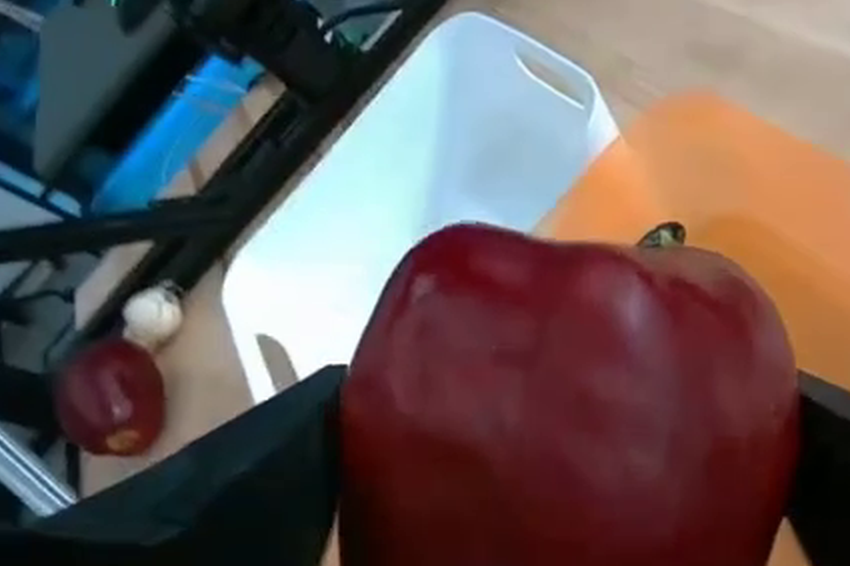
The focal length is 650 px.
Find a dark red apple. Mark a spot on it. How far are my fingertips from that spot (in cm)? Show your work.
Where the fingertips would meet: at (571, 393), depth: about 10.9 cm
Dark red apple: at (113, 401), depth: about 43.9 cm
Forward = object depth - fingertip depth = 43.9 - 10.9 = 33.0 cm
Right of the fingertips: about -28.0 cm
Down from the fingertips: about 6.2 cm
Distance = sqrt(forward^2 + right^2 + down^2) = sqrt(33.0^2 + (-28.0)^2 + 6.2^2) = 43.7 cm
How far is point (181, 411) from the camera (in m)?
0.47
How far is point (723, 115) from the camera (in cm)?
23.1
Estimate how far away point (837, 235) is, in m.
0.25
